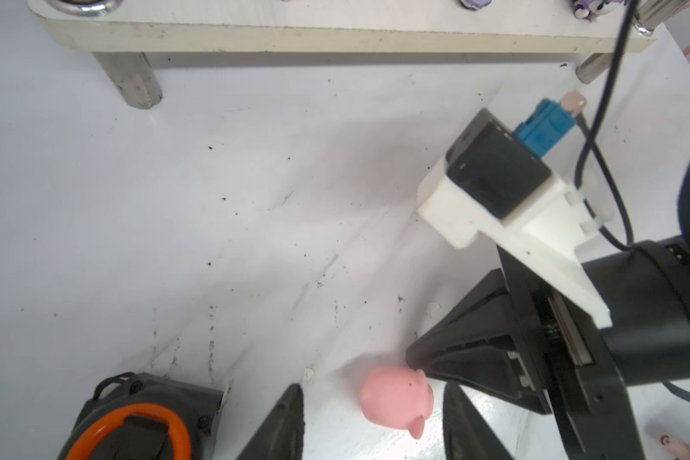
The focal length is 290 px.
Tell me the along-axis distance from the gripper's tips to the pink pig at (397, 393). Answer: ~4.7 cm
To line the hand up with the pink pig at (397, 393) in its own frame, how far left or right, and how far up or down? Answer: Right by 1.4 cm, then down by 6.1 cm
